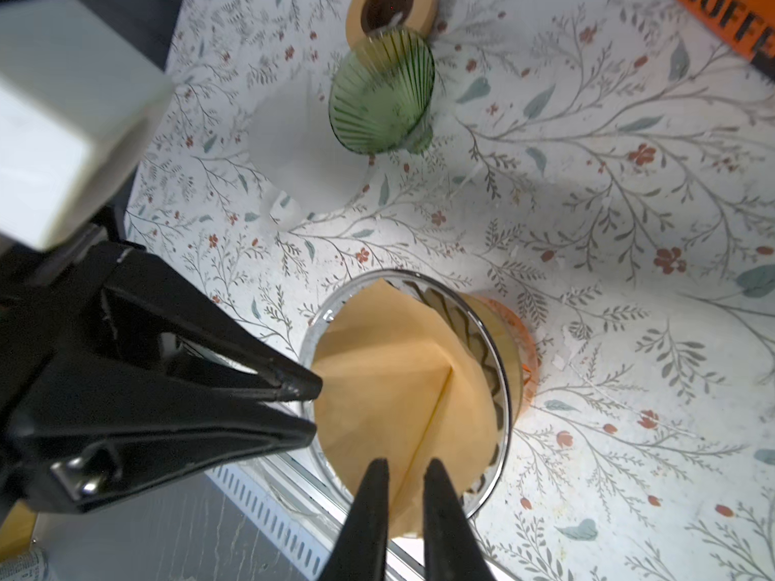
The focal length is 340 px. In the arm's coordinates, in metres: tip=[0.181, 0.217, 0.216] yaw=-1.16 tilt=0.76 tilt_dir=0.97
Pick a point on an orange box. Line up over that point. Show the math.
Orange box: at (760, 18)
Going straight down, the gripper lands at: (518, 387)
Gap right in the picture ≈ 0.158 m
Gap up in the picture ≈ 0.213 m
Picture right, in the arm's axes = (cos(yaw), sin(yaw)) = (cos(-1.16), sin(-1.16)) = (0.399, -0.917)
Picture up, in the arm's axes = (-sin(yaw), cos(yaw)) = (0.917, 0.399)
Move = gap right × picture right + gap up × picture up = 0.158 × (0.399, -0.917) + 0.213 × (0.917, 0.399) = (0.258, -0.060) m
New position = tip + move = (0.181, 0.217) + (0.258, -0.060) = (0.439, 0.157) m
Distance to move = √(0.258² + (-0.060)²) = 0.265 m
Already lined up (within 0.02 m)? 0.265 ≥ 0.02, so no
